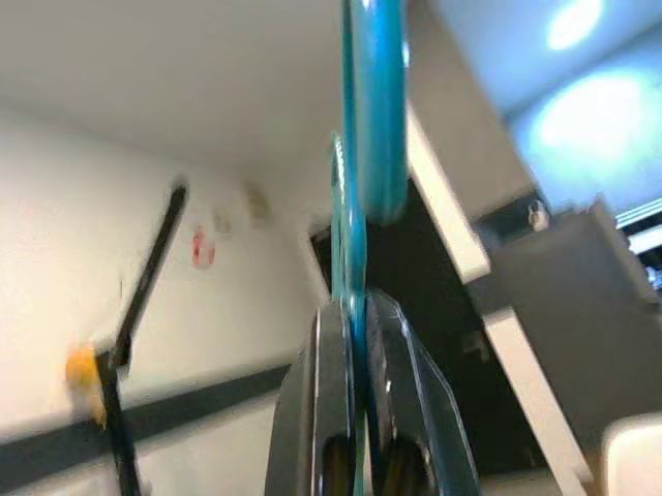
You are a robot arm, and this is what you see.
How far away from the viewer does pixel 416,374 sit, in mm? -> Around 73 mm.
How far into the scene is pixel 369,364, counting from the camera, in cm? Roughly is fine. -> It's about 8 cm away.
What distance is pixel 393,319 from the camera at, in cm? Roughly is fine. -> Roughly 9 cm from the viewpoint.
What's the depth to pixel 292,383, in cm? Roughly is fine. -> 8 cm from the camera.
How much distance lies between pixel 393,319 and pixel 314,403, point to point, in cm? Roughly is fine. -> Roughly 2 cm in a straight line.
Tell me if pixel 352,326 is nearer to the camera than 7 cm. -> no
